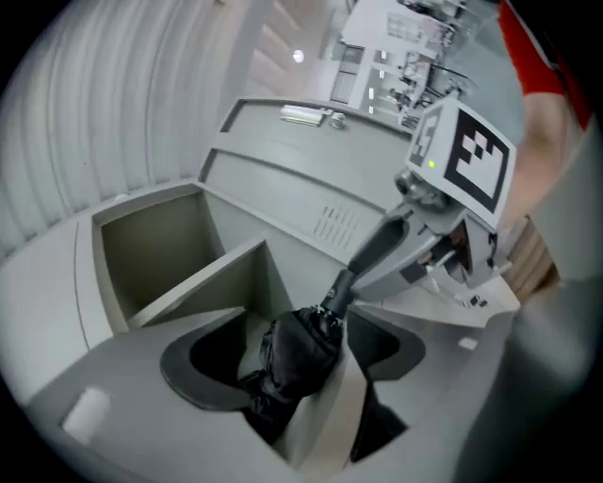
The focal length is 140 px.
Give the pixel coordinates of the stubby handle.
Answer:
[341,283]

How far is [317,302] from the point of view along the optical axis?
0.977ft

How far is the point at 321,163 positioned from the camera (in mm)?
213

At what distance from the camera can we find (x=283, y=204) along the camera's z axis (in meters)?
0.247

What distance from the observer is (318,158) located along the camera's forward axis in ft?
0.703

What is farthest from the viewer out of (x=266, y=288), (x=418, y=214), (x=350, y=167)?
(x=266, y=288)

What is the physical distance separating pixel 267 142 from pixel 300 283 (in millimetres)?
288

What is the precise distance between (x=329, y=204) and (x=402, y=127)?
0.608 ft

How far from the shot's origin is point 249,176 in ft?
0.857

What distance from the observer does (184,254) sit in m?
0.328

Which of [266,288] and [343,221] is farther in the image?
[266,288]

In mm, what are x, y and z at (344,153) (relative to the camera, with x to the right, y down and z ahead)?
(71, -141, 205)

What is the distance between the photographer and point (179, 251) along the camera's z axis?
12.27 inches

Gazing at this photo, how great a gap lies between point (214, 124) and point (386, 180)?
1.577 meters

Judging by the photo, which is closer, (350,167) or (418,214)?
(418,214)

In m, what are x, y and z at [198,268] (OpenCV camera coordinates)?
(-0.324, 0.091, 0.390)

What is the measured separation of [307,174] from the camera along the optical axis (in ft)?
0.725

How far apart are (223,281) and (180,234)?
0.212 metres
